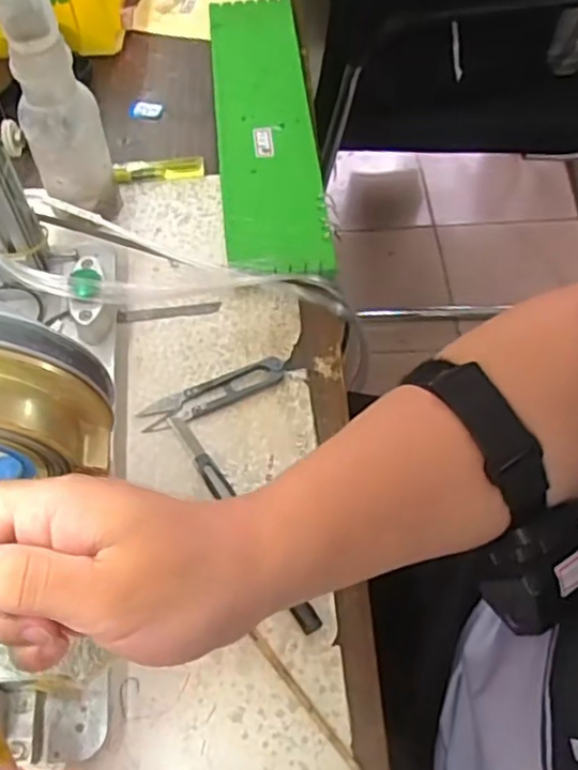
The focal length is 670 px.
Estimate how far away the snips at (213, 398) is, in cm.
45.6
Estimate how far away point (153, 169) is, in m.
0.557
